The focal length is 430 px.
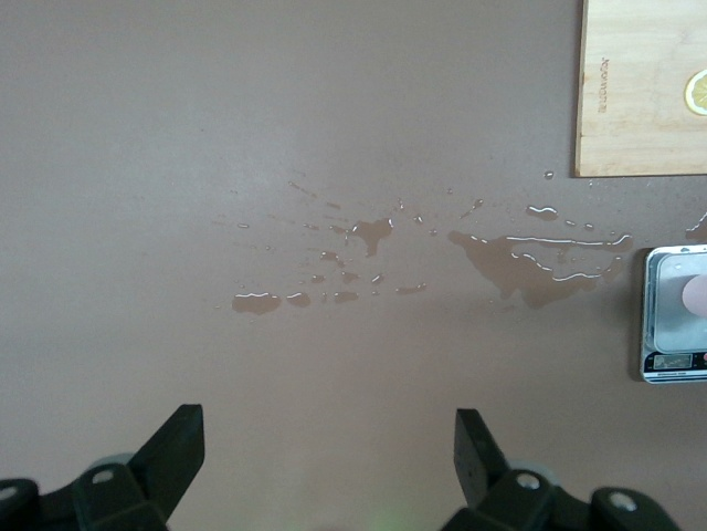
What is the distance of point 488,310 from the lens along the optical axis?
0.638m

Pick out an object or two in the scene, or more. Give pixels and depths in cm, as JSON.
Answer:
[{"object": "table", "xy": [329, 454], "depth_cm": 68.1}]

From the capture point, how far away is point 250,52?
582 millimetres

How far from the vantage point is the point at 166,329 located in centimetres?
65.1

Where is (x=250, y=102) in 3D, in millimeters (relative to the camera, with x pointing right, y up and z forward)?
(-148, 233, 593)

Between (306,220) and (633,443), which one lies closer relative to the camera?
(306,220)

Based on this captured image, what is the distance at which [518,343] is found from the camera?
0.646 metres

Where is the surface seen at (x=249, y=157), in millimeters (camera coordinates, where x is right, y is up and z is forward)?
(-153, 159, 606)

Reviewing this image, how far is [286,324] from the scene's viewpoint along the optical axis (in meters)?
0.647

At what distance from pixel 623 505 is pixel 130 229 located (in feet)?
2.197

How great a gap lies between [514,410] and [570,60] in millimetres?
514

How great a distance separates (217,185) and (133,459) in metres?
0.547

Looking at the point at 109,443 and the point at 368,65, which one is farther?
the point at 109,443

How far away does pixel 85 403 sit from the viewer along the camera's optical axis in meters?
0.673

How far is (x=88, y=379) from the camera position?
2.186 feet

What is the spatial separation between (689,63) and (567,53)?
0.526 feet

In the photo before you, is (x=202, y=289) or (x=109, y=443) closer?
(x=202, y=289)

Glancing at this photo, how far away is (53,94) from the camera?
0.594 metres
